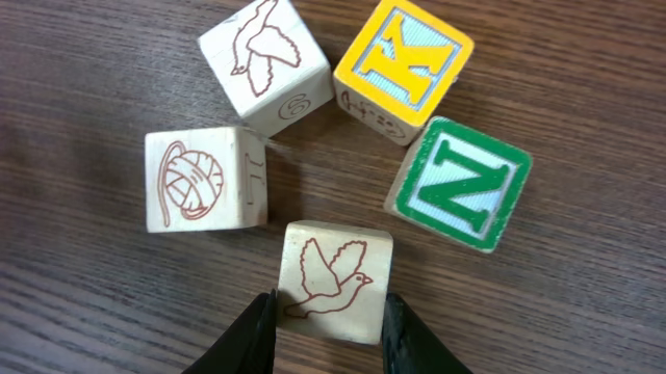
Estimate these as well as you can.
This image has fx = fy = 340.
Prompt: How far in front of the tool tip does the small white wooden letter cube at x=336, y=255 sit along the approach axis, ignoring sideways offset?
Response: 0.5 cm forward.

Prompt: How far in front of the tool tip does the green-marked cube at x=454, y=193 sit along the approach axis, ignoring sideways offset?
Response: 1.0 cm forward.

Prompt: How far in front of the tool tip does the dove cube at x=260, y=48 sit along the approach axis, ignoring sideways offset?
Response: 3.4 cm forward.

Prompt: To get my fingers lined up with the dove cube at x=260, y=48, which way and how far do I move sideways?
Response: My estimate is 2.0 cm to the left.

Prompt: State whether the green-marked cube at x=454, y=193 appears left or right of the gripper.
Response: For the green-marked cube at x=454, y=193, it's right.

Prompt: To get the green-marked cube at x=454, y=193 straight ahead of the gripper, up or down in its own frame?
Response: The gripper should go up.

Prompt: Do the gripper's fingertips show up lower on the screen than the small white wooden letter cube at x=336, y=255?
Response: Yes.

